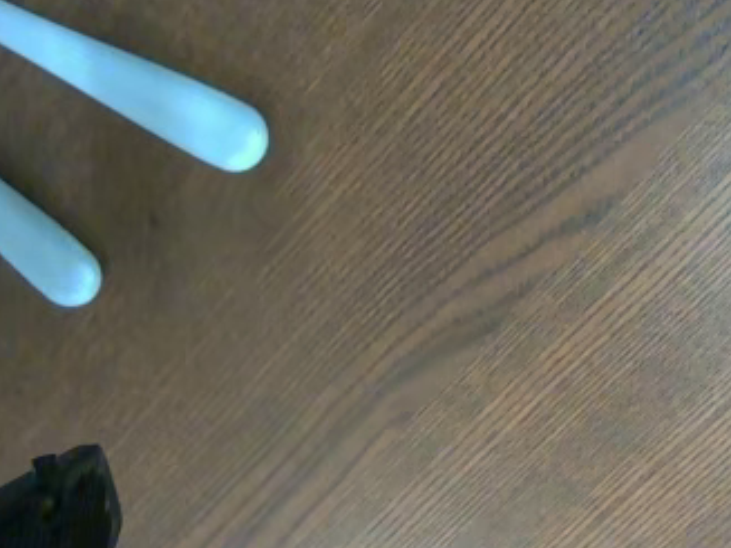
The depth of the surface at x=463, y=533 is 25.8 centimetres.
As for the surface at x=515, y=130 and the surface at x=316, y=379, the farther away is the surface at x=316, y=379.
The z-distance from the camera to the surface at x=642, y=193 is 21.6 centimetres.
The surface at x=331, y=155 lies at roughly 23.3 centimetres from the camera.
Along the camera's viewing axis, the surface at x=81, y=289 is 25.4 centimetres out.
